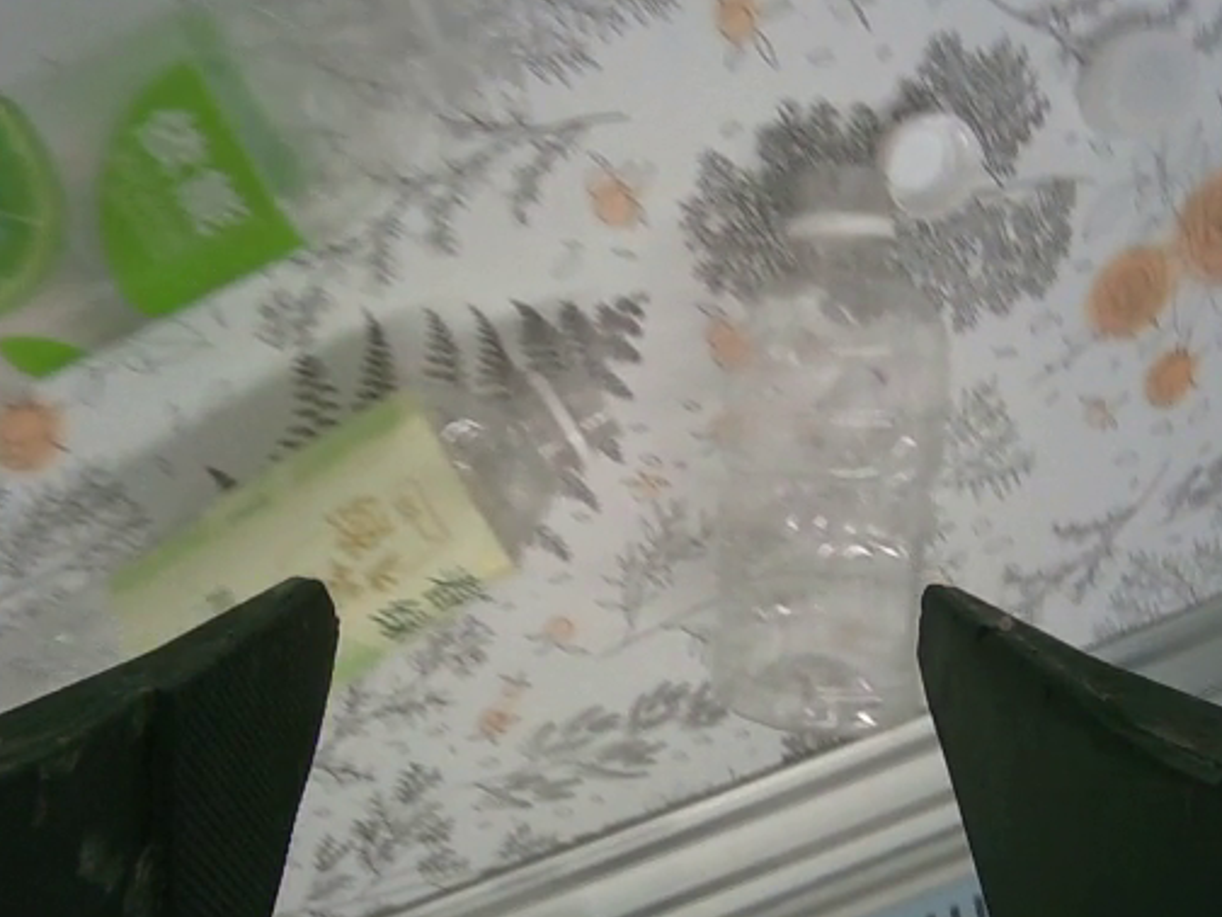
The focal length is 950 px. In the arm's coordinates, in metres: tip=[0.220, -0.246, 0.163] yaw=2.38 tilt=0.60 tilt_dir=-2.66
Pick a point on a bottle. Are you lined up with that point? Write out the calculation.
Bottle: pixel (835, 411)
Where the gripper would land if lowered straight down: (522, 393)
Error right in the picture ≈ 0.104 m
Error up in the picture ≈ -0.012 m
Picture right, in the arm's axes = (cos(yaw), sin(yaw)) = (cos(2.38), sin(2.38)) = (-0.724, 0.690)
Picture up, in the arm's axes = (-sin(yaw), cos(yaw)) = (-0.690, -0.724)
Move = error right * picture right + error up * picture up = 0.104 * (-0.724, 0.690) + (-0.012) * (-0.690, -0.724) = (-0.067, 0.080) m
New position = tip + move = (0.220, -0.246) + (-0.067, 0.080) = (0.153, -0.166) m
Length of the move = sqrt((-0.067)^2 + 0.080^2) = 0.104 m
Lined up (within 0.02 m)? 0.104 >= 0.02, so no
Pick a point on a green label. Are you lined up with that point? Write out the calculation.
Green label: pixel (195, 221)
Where the gripper would land if lowered straight down: (522, 393)
Error right in the picture ≈ -0.076 m
Error up in the picture ≈ 0.055 m
Picture right, in the arm's axes = (cos(yaw), sin(yaw)) = (cos(2.38), sin(2.38)) = (-0.724, 0.690)
Picture up, in the arm's axes = (-sin(yaw), cos(yaw)) = (-0.690, -0.724)
Move = error right * picture right + error up * picture up = -0.076 * (-0.724, 0.690) + 0.055 * (-0.690, -0.724) = (0.017, -0.092) m
New position = tip + move = (0.220, -0.246) + (0.017, -0.092) = (0.237, -0.338) m
Length of the move = sqrt(0.017^2 + (-0.092)^2) = 0.094 m
Lined up (within 0.02 m)? 0.094 >= 0.02, so no
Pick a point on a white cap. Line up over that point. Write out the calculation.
White cap: pixel (1138, 88)
Where the gripper would land if lowered straight down: (522, 393)
Error right in the picture ≈ 0.197 m
Error up in the picture ≈ 0.090 m
Picture right, in the arm's axes = (cos(yaw), sin(yaw)) = (cos(2.38), sin(2.38)) = (-0.724, 0.690)
Picture up, in the arm's axes = (-sin(yaw), cos(yaw)) = (-0.690, -0.724)
Move = error right * picture right + error up * picture up = 0.197 * (-0.724, 0.690) + 0.090 * (-0.690, -0.724) = (-0.205, 0.071) m
New position = tip + move = (0.220, -0.246) + (-0.205, 0.071) = (0.015, -0.175) m
Length of the move = sqrt((-0.205)^2 + 0.071^2) = 0.217 m
Already lined up (within 0.02 m)? 0.217 >= 0.02, so no
